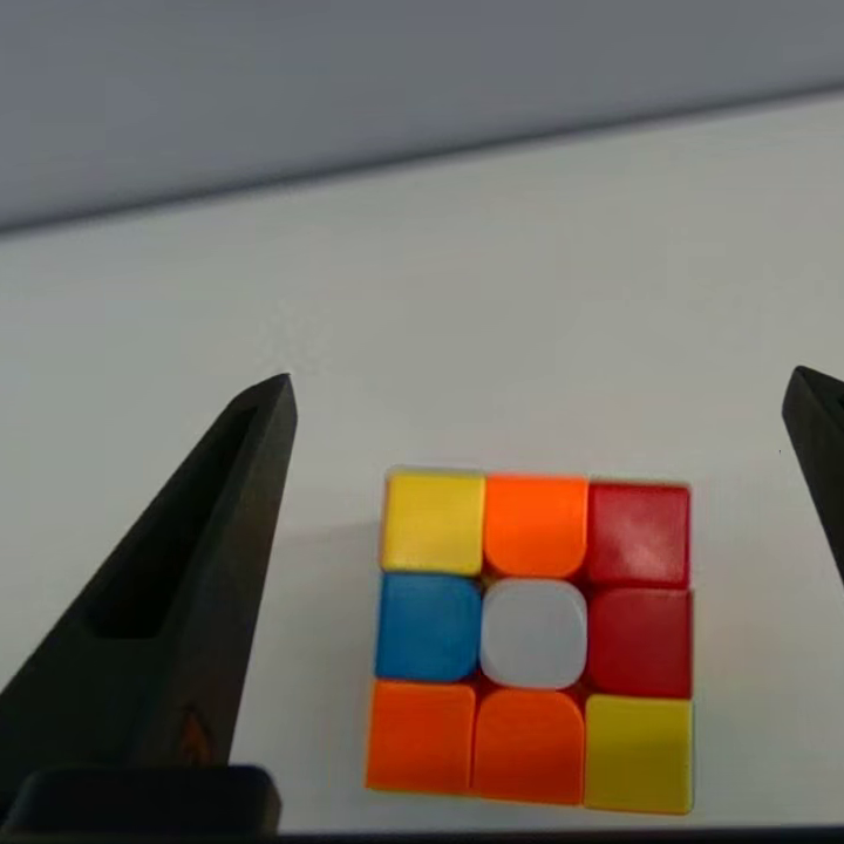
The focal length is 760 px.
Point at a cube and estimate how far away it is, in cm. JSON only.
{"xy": [639, 728], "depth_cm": 13.5}
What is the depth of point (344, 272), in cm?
22.5
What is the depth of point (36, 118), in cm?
18.5
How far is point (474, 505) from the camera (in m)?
0.147
